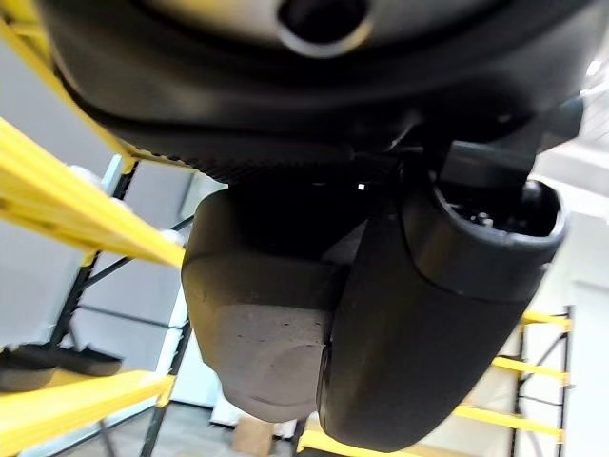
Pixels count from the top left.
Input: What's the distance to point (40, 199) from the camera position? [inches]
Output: 18.9
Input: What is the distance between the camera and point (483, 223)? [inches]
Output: 2.5
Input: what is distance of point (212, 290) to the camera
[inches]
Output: 4.2
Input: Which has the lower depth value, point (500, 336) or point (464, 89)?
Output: point (464, 89)
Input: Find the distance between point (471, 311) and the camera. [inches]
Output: 2.7
